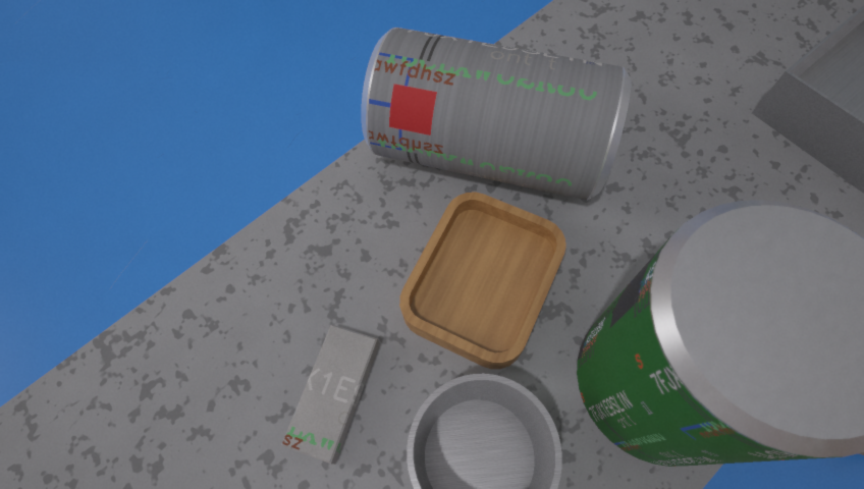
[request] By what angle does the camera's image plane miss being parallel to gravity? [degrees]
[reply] 66°
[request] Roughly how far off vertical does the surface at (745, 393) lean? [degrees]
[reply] 90°
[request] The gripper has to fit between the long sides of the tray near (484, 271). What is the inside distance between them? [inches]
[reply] 2 in
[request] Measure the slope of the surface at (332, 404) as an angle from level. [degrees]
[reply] 0°
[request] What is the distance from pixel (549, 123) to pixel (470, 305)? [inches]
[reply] 4 in
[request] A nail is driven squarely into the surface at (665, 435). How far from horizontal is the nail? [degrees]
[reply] 0°
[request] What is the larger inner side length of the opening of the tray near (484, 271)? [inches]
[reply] 3 in
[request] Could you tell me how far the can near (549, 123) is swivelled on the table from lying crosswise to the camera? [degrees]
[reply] 16°
